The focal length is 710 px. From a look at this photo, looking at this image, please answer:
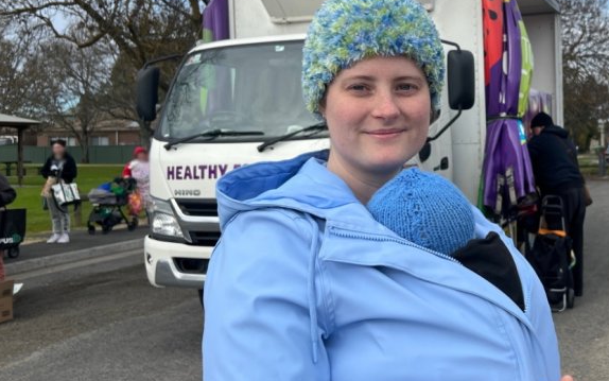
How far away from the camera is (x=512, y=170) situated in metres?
6.46

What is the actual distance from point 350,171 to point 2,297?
6.73 metres

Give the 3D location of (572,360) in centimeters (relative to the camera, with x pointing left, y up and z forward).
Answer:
(-204, -129, 536)

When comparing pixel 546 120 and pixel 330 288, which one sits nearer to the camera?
pixel 330 288

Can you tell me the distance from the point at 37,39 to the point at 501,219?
44.2 ft

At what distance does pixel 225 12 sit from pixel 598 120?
2922 cm

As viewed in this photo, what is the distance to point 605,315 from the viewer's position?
6.76 m

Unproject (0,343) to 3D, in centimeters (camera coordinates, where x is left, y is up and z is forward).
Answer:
(277, -139, 649)

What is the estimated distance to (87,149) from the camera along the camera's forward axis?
68597 mm

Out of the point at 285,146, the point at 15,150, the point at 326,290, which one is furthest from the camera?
the point at 15,150

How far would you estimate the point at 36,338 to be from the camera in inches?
260

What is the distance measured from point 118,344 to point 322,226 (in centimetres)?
537

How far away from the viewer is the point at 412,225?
4.23 ft

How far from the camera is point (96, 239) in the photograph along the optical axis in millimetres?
13353

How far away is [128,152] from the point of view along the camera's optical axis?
7349cm

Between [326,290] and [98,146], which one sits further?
[98,146]

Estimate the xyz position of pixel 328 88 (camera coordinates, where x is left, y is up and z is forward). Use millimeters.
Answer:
(-52, 221, 1543)

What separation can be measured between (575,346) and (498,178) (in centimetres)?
160

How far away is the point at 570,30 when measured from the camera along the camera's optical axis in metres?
29.3

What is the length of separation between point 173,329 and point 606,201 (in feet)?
51.4

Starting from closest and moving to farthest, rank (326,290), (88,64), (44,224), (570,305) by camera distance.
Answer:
1. (326,290)
2. (570,305)
3. (44,224)
4. (88,64)

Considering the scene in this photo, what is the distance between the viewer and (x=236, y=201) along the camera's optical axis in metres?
1.36
